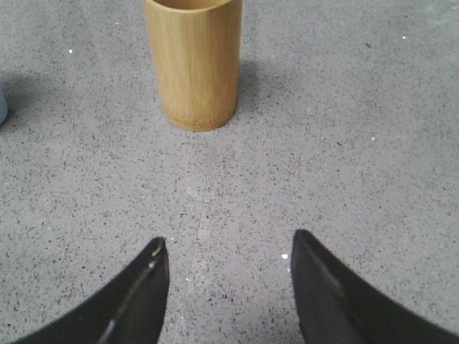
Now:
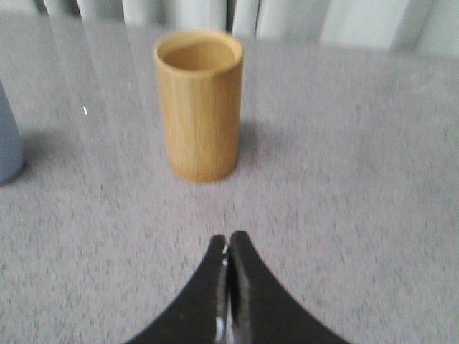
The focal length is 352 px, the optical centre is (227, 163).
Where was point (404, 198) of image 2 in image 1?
[413, 143]
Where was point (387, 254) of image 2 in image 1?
[392, 201]
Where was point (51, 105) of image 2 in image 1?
[35, 47]
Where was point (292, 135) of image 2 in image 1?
[296, 76]
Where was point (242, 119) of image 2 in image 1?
[241, 59]
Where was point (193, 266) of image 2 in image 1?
[193, 217]
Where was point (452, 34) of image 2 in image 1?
out of view
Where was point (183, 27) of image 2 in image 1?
out of view
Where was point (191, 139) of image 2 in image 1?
[185, 83]
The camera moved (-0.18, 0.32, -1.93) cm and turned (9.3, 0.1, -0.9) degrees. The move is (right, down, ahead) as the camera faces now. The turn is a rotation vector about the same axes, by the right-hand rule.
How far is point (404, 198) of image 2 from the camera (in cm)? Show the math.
In image 1: (413, 143)
Lens distortion: small
Corrected for the turn = (413, 143) rotated by (-9.3, -0.1, 0.9) degrees = (413, 203)
Shift in x = 413 − 404 = 9 px, too small to triangulate
Estimated depth ≈ 37.2 cm
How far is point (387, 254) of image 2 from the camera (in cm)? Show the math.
In image 1: (392, 201)
Lens distortion: small
Corrected for the turn = (392, 201) rotated by (-9.3, -0.1, 0.9) degrees = (395, 263)
Shift in y = 263 − 254 = 9 px, too small to triangulate
Estimated depth ≈ 32.1 cm
